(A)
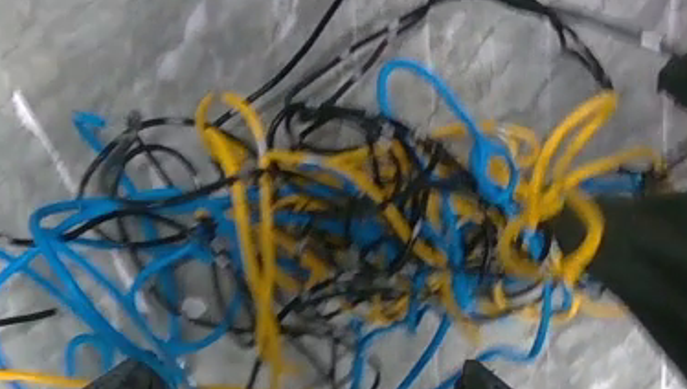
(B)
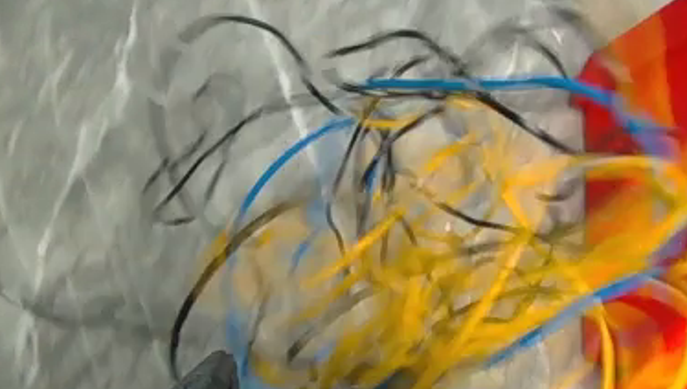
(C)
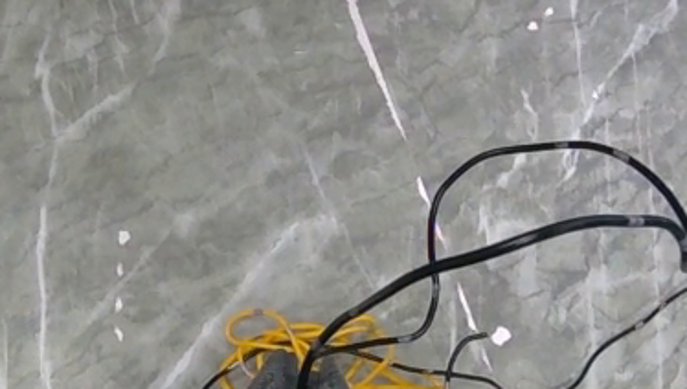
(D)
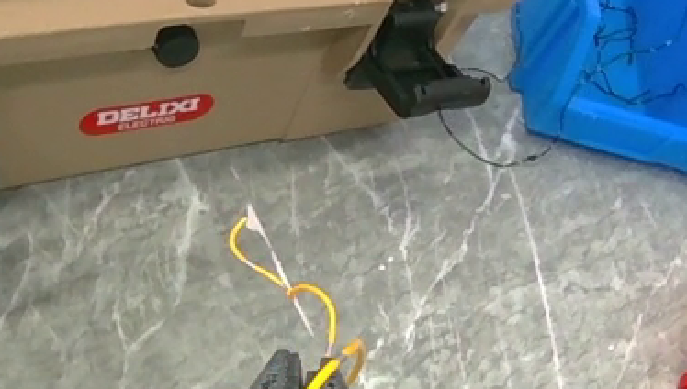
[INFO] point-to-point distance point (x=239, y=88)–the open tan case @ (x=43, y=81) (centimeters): 11.9
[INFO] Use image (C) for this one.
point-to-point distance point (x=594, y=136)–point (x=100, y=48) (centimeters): 18.0
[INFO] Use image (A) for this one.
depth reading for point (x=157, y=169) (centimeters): 18.0
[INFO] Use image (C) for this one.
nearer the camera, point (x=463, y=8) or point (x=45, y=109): point (x=45, y=109)
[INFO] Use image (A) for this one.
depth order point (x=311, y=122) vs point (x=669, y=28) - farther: point (x=669, y=28)
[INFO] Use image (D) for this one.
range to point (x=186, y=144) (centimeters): 51.2
